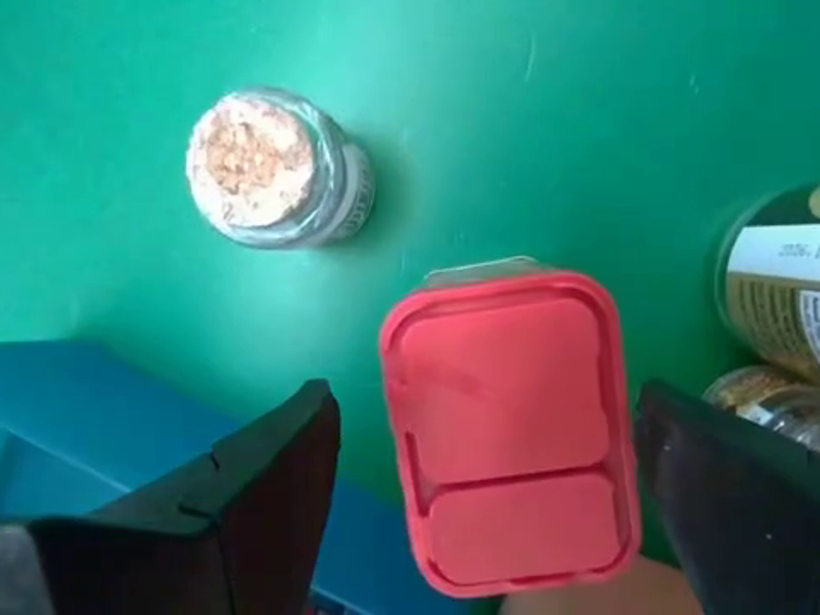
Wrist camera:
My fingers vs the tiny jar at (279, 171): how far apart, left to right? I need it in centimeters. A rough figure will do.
4 centimeters left.
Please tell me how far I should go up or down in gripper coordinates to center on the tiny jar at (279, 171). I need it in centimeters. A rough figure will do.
4 centimeters up.
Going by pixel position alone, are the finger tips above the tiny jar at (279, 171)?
No.
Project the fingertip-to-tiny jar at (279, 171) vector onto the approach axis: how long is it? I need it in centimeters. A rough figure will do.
3 centimeters.
